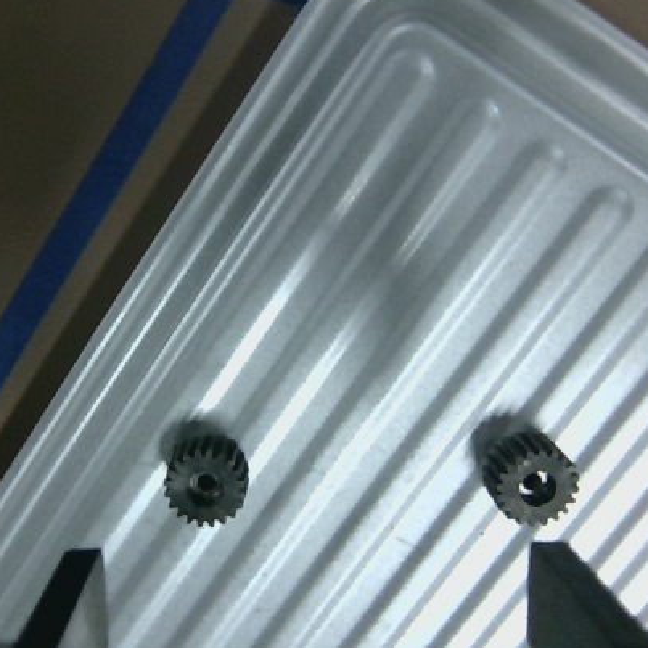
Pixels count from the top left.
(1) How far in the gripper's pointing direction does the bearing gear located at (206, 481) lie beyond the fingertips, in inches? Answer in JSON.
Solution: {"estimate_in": 1.5}
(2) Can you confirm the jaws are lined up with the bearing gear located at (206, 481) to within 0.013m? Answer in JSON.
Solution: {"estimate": false}
